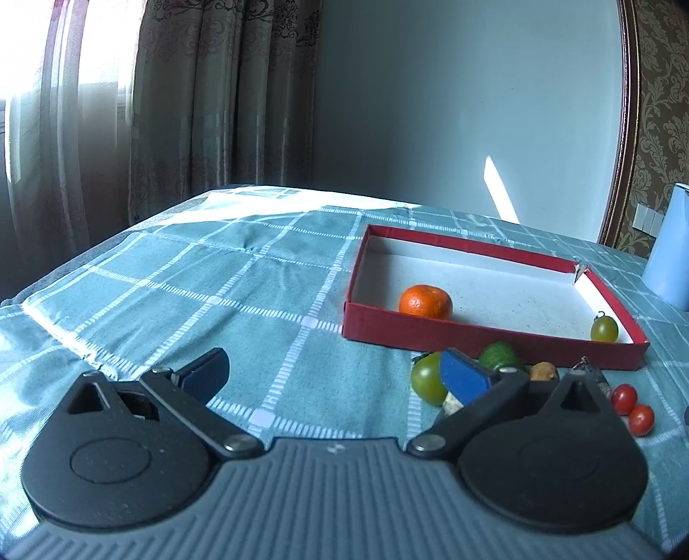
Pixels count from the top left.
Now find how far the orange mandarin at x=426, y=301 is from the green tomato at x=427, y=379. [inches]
about 3.0 in
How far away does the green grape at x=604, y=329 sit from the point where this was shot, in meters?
about 0.227 m
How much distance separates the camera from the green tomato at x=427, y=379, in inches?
about 7.2 in
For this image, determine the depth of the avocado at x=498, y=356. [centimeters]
about 20.0 cm
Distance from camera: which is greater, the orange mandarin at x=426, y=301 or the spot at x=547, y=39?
the spot at x=547, y=39
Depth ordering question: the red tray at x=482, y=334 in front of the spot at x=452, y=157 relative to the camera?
yes
